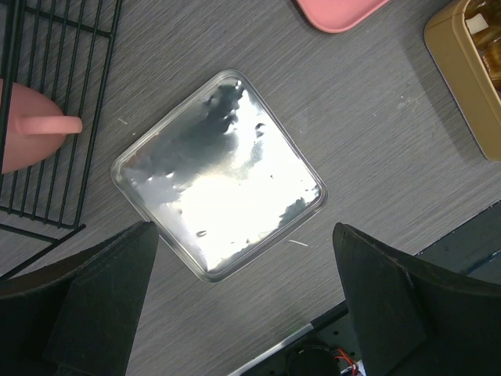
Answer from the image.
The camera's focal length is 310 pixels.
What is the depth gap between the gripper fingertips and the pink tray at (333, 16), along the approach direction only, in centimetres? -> roughly 25.2 centimetres
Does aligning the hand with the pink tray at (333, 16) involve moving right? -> yes
